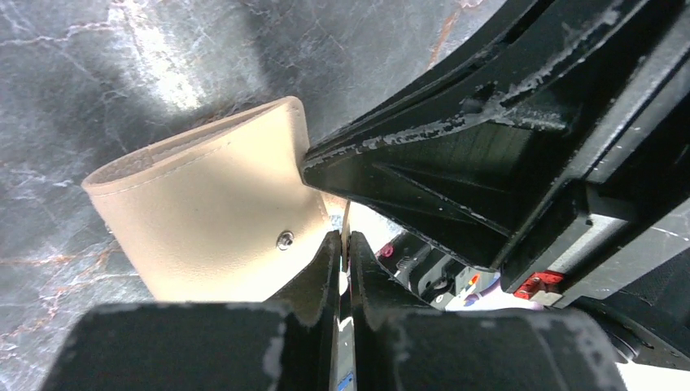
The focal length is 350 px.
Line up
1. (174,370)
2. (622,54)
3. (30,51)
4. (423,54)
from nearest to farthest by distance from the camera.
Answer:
(174,370) → (622,54) → (30,51) → (423,54)

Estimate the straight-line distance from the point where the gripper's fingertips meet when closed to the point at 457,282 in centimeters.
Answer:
16.6

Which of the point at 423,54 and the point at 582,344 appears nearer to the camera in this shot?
the point at 582,344

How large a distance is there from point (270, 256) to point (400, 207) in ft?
0.179

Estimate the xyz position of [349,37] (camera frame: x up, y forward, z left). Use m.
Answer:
(0.066, 0.145, 0.001)

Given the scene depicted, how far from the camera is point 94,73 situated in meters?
0.097

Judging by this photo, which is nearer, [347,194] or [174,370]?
[174,370]

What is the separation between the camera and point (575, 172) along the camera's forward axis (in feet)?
0.264

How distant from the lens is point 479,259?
121 millimetres

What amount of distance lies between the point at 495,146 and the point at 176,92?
3.90 inches

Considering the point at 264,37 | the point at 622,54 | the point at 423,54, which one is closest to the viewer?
the point at 622,54

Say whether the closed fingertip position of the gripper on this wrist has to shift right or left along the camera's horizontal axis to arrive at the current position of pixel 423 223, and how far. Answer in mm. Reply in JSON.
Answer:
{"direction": "right", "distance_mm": 29}

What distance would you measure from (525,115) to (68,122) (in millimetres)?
119

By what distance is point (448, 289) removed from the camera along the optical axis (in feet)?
0.923

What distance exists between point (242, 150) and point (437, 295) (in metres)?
0.210

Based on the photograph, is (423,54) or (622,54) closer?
(622,54)

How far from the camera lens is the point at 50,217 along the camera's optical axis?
103 mm

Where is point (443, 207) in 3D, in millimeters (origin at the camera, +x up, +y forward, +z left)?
(-3, 123, -32)

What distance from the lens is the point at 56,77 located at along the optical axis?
92 mm

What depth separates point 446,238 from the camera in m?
0.126

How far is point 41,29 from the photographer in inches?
3.41

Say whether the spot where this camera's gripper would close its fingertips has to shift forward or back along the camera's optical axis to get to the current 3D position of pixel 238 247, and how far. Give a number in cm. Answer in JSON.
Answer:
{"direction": "back", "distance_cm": 2.2}

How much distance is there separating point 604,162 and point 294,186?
10.0 centimetres

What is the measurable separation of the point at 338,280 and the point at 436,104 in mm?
55

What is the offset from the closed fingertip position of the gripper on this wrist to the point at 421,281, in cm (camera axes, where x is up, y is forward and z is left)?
(-4.3, 10.9, -5.4)

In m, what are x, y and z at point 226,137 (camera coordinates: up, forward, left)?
(0.019, 0.109, 0.039)

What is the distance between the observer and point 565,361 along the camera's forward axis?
3.0cm
